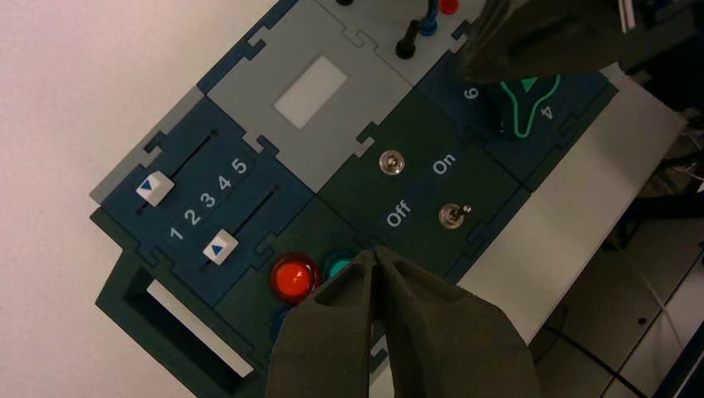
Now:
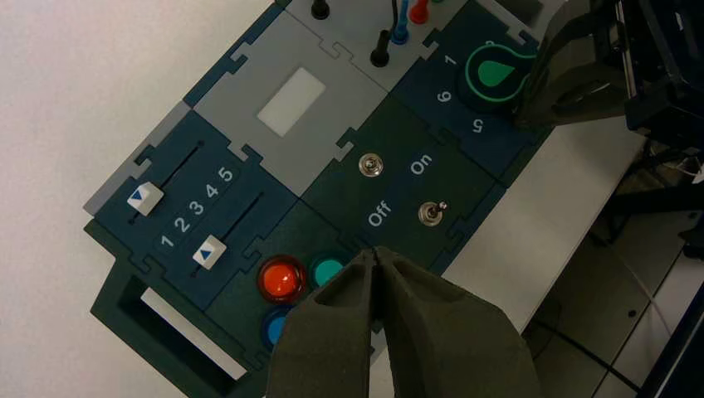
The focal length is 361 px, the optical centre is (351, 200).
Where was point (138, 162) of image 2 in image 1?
[147, 149]
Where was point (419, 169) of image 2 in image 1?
[442, 169]
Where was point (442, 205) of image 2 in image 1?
[467, 208]
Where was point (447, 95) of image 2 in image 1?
[475, 92]
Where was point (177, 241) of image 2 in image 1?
[186, 234]
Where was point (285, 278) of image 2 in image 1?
[298, 276]
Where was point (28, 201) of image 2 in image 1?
[31, 183]
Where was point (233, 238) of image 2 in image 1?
[245, 233]
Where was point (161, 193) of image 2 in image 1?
[171, 183]
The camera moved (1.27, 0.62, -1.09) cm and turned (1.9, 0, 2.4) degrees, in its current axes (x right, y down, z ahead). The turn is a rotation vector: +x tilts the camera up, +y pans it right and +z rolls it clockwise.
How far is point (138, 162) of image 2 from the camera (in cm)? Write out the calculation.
Match in image 1: (147, 149)
Lens distortion: small
Corrected for the turn = (147, 149) rotated by (-1.9, 0, -2.4) degrees = (146, 170)
Parallax in x = 146 - 138 = 8 px, too small to triangulate
Estimated depth ~ 25.0 cm
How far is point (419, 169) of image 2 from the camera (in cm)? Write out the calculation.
Match in image 1: (442, 169)
Lens distortion: small
Corrected for the turn = (442, 169) rotated by (-1.9, 0, -2.4) degrees = (441, 177)
Parallax in x = 441 - 419 = 22 px
Pixels from centre = 441 - 351 = 90 px
Depth = (focal length * move right - pixels from centre * move ahead) / parallax = (361 * 1.27 - 90 * (-1.09)) / 22 = (458.47 - (-98.1)) / 22 = 556.57 / 22 = 25.3 cm
